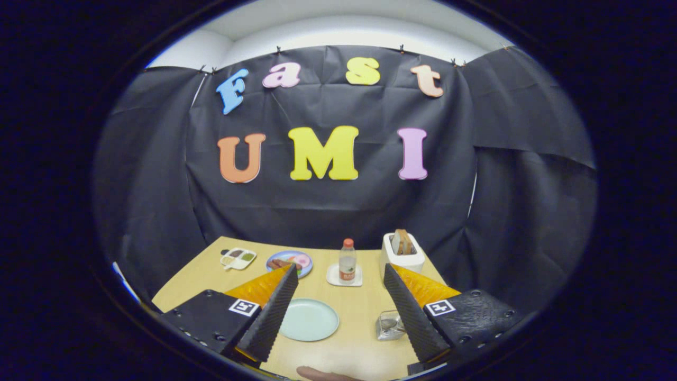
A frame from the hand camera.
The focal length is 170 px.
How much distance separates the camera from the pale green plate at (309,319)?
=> From the viewpoint of this photo, the pale green plate at (309,319) is 37.9 centimetres away.
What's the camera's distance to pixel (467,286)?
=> From the look of it, pixel (467,286) is 67.1 centimetres from the camera.
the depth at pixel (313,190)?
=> The distance from the camera to pixel (313,190) is 86.8 centimetres.
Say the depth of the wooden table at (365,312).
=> The wooden table at (365,312) appears at a camera distance of 42.6 centimetres.
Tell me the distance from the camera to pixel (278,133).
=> The camera's distance to pixel (278,133) comes out to 79.3 centimetres.
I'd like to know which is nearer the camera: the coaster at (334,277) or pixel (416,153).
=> Of the coaster at (334,277) and pixel (416,153), the lower depth value goes to the coaster at (334,277).
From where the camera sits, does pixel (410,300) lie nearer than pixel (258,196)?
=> yes
